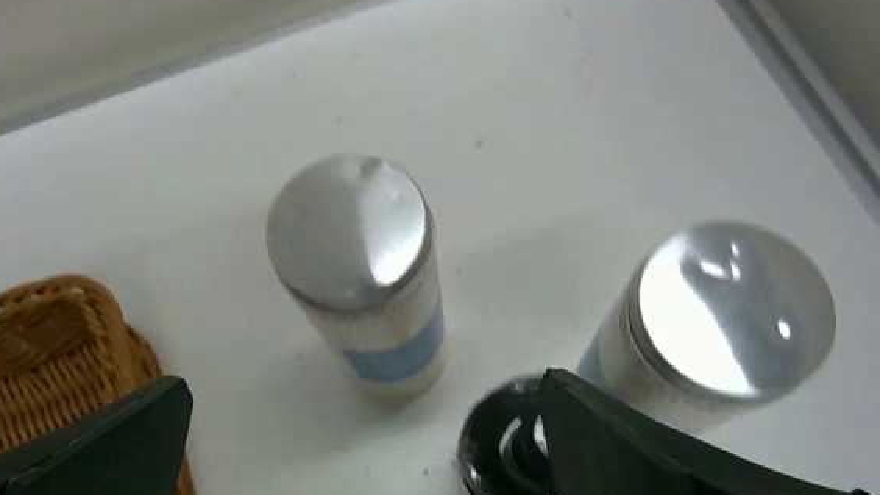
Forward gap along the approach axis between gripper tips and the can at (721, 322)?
approx. 34 mm
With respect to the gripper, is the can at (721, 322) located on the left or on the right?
right
